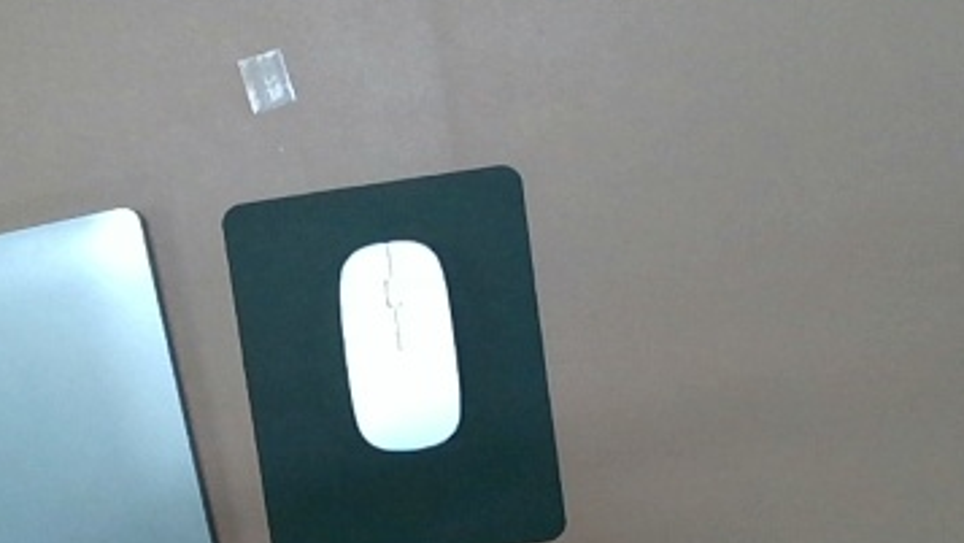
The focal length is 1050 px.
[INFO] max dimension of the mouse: 11.5 cm
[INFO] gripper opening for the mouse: 5.9 cm
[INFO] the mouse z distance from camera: 56.9 cm
